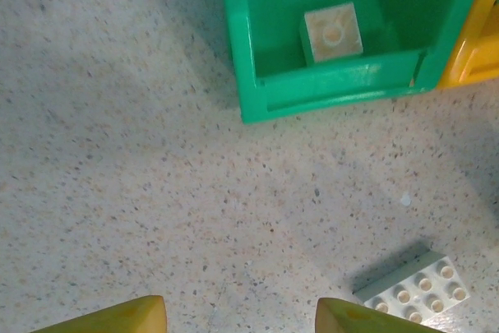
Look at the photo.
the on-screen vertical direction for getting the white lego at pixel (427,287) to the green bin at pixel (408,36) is up
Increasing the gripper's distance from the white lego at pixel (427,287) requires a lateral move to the left.
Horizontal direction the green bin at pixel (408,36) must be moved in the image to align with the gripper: left.
